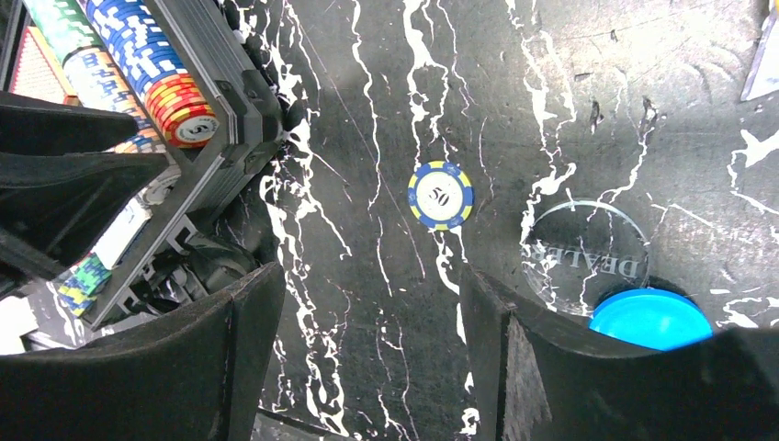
Q1. For a two-finger grasp, how wide is the chip at 439,184? I need it in inches. Digits only.
A1. 1.5

Q2. which of the chip at 439,184 and the blue disc at 648,317 does the camera see from farther away
A2. chip

